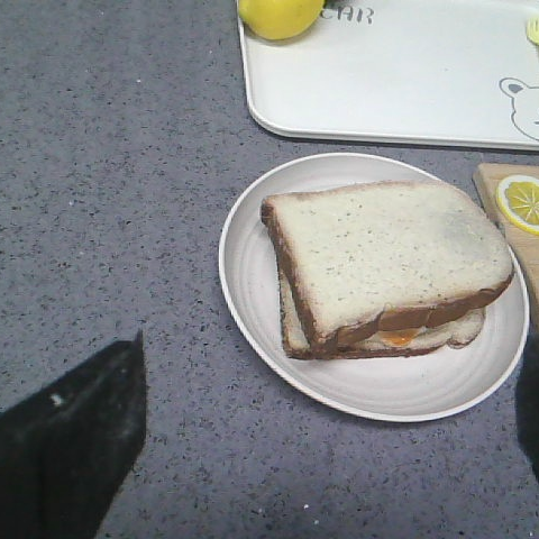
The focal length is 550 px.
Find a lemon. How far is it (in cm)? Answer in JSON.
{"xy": [273, 19], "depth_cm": 47.6}
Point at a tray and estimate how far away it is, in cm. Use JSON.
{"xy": [422, 72], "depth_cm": 53.1}
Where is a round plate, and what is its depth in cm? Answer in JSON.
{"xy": [437, 384], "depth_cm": 32.8}
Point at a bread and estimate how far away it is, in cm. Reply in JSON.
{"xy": [385, 255], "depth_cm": 31.9}
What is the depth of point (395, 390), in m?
0.321
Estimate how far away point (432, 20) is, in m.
0.595
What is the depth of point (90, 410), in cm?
8.1
